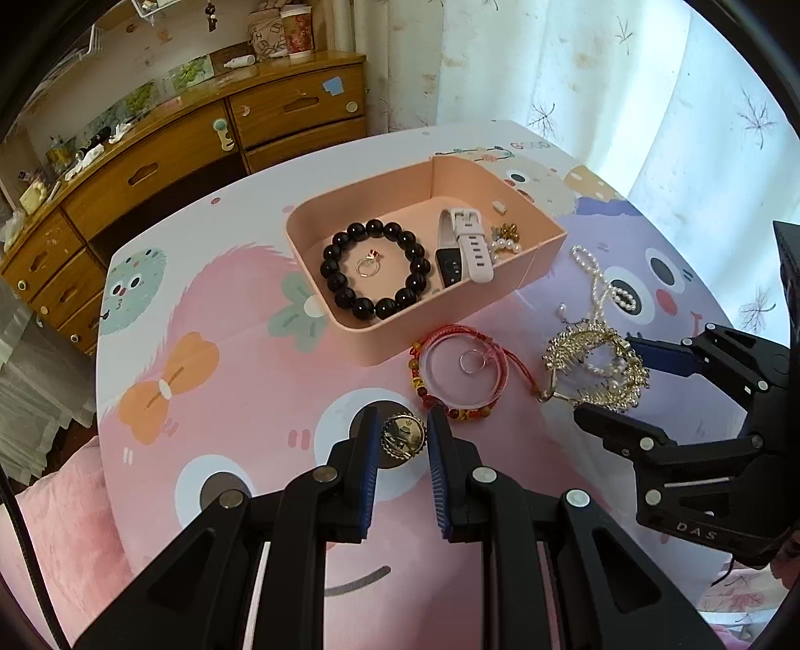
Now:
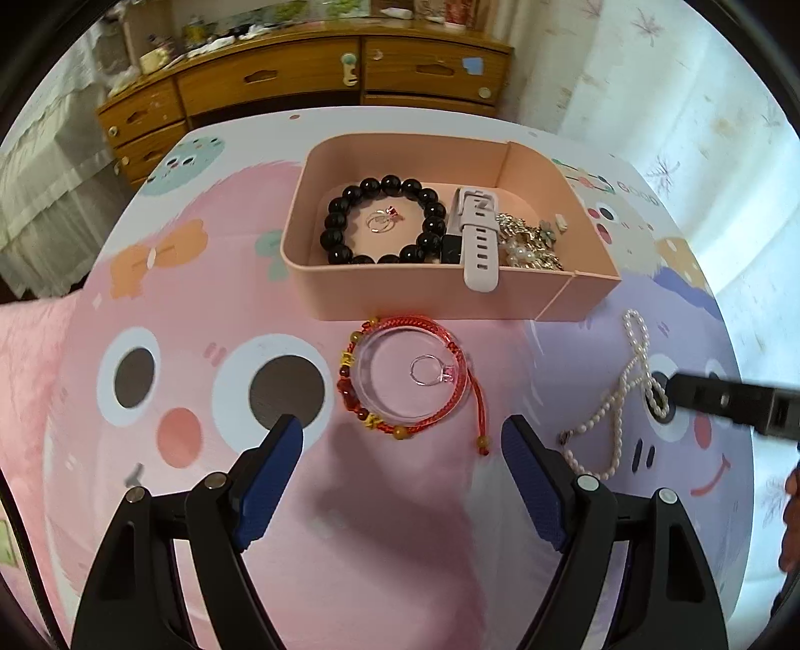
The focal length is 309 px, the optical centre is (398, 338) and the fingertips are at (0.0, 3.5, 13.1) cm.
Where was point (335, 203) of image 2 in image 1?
[326, 266]
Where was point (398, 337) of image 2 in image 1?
[439, 348]
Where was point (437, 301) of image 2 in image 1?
[451, 309]
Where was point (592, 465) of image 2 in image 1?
[607, 366]
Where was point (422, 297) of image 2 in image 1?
[441, 311]
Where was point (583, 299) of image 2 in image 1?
[546, 259]
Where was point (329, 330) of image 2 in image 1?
[386, 369]
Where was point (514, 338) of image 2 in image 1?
[511, 308]
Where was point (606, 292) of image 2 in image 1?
[559, 246]
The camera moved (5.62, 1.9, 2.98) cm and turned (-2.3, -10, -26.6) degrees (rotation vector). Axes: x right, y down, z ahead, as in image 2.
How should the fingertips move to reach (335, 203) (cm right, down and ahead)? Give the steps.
In image 1: (326, 266)
Lens distortion: small
Corrected for the turn = (326, 266) rotated by (2.3, 10, 26.6) degrees = (421, 242)
Disparity in x = 421 - 335 = 86 px
Pixels from centre = 421 - 398 = 23 px
Depth = (focal length * move right - pixels from centre * move ahead) / disparity = (309 * 5.62 - 23 * 2.98) / 86 = (1736.58 - 68.54) / 86 = 1668.04 / 86 = 19.4 cm
Right of the camera ~ -4.3 cm
Down from the camera ~ -9.3 cm
From the fingertips = (right, down, depth) - fingertips = (-4.3, -9.3, 19.4) - (0.0, 3.5, 13.1) = (-4.3, -12.8, 6.3) cm
Is that point where the fingertips would close? no
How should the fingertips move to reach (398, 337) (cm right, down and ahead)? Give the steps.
In image 1: (439, 348)
Lens distortion: small
Corrected for the turn = (439, 348) rotated by (2.3, 10, 26.6) degrees = (487, 367)
Disparity in x = 487 - 398 = 89 px
Pixels from centre = 487 - 398 = 89 px
Depth = (focal length * move right - pixels from centre * move ahead) / disparity = (309 * 5.62 - 89 * 2.98) / 89 = (1736.58 - 265.22) / 89 = 1471.36 / 89 = 16.5 cm
Right of the camera = (x - centre x) * depth / focal length = (398 - 398) * 16.5 / 309 = 0.0 cm
Down from the camera = (y - centre y) * depth / focal length = (337 - 338) * 16.5 / 309 = -0.1 cm
From the fingertips = (right, down, depth) - fingertips = (0.0, -0.1, 16.5) - (0.0, 3.5, 13.1) = (0.0, -3.6, 3.4) cm
Is that point where the fingertips would close? no
